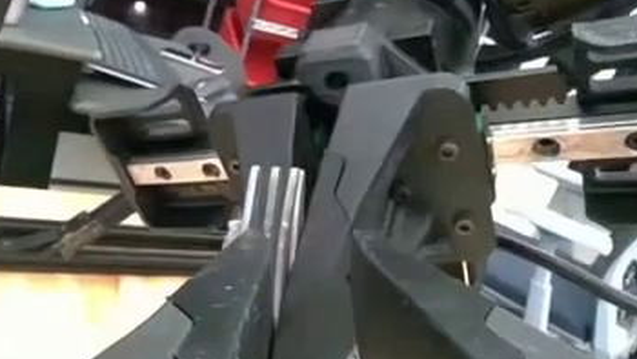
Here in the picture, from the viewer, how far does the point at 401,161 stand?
159 millimetres

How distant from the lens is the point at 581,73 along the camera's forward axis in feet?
0.524

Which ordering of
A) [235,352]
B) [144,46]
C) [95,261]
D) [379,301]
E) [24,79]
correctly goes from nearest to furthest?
[235,352], [379,301], [95,261], [24,79], [144,46]

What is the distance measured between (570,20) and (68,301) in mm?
485

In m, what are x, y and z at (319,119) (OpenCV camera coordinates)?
(0.000, -0.018, 0.177)

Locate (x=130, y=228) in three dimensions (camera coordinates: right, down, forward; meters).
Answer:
(-0.218, 0.057, 0.661)

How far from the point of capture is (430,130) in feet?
0.501

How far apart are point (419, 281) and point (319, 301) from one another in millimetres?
49

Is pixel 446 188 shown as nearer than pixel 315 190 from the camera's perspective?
No

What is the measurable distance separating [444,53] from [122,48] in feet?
3.337

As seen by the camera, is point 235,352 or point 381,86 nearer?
point 235,352

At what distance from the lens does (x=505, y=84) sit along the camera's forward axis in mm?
168

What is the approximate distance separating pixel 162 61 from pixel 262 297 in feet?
3.750

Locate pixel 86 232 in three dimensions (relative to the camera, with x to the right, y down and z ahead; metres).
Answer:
(-0.233, 0.053, 0.569)

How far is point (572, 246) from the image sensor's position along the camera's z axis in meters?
1.661

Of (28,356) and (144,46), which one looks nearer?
(28,356)

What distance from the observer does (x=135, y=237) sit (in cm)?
65.1

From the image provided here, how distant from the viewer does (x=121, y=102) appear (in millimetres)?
197

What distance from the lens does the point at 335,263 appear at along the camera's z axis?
0.422ft

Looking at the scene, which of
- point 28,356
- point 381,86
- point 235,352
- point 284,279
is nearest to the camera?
point 235,352

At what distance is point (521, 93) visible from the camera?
16.9cm

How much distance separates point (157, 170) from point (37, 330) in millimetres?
361

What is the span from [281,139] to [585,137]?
0.262ft
